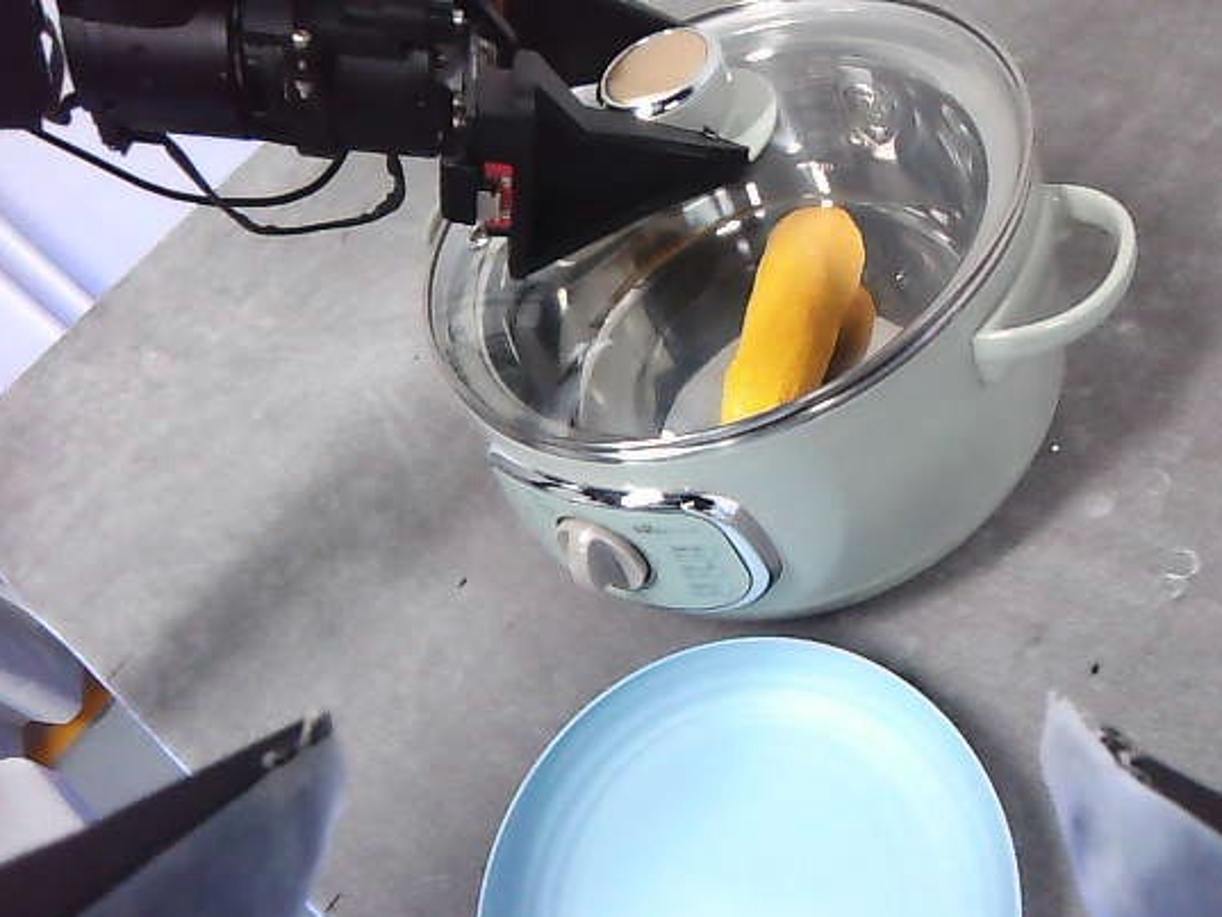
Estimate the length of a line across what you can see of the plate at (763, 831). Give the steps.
True span ≈ 19.9 cm
Edges: (488, 864), (1016, 864)
Apparent span = 1016 − 488 = 528 px
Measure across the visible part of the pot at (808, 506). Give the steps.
True span ≈ 23.8 cm
Edges: (534, 534), (1030, 109)
Apparent span = √((1030 − 534)² + (534 − 109)²) = 653 px
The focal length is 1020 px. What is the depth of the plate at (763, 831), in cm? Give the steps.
Distance = focal length × true span ÷ apparent span = 1020 × 19.9 ÷ 528 = 38.4 cm
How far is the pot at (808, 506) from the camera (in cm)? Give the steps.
Distance = focal length × true span ÷ apparent span = 1020 × 23.8 ÷ 653 = 37.2 cm
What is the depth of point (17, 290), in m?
1.35
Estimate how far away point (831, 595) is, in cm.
39.9
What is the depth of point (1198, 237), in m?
0.47
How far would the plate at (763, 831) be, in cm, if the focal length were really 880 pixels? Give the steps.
Distance = focal length × true span ÷ apparent span = 880 × 19.9 ÷ 528 = 33.2 cm
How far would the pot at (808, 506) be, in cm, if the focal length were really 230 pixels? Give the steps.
Distance = focal length × true span ÷ apparent span = 230 × 23.8 ÷ 653 = 8.4 cm
